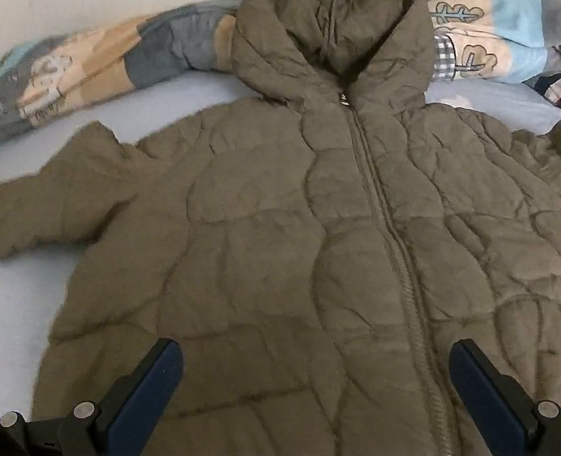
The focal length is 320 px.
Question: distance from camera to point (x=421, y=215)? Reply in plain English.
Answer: Estimated at 0.228m.

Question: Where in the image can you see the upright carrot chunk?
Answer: No upright carrot chunk in view, so I can't say.

